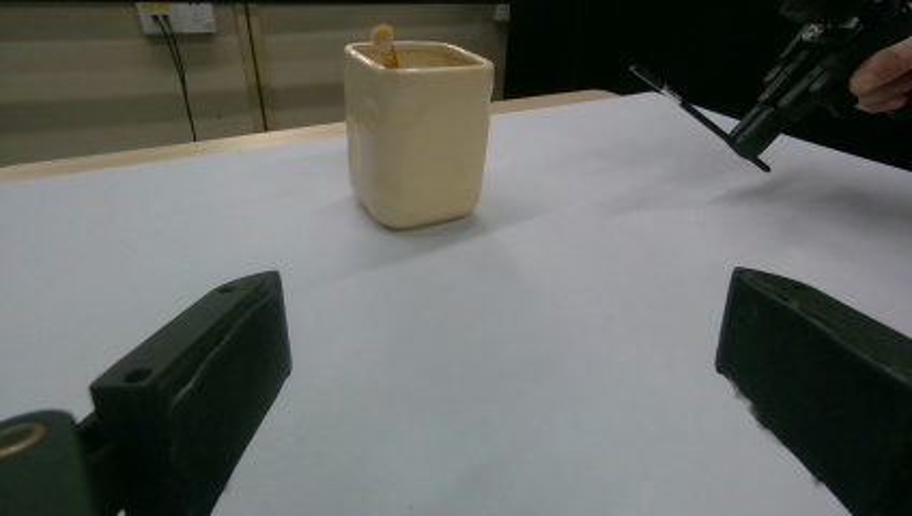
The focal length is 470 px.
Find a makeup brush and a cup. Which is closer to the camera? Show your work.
Makeup brush: pixel (381, 35), depth ≈ 24.8 cm
Cup: pixel (420, 102), depth ≈ 27.6 cm
Depths: 24.8 < 27.6
Closer to the camera: makeup brush
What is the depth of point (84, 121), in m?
1.162
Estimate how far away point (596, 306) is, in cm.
27.6
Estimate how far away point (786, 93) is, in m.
0.387
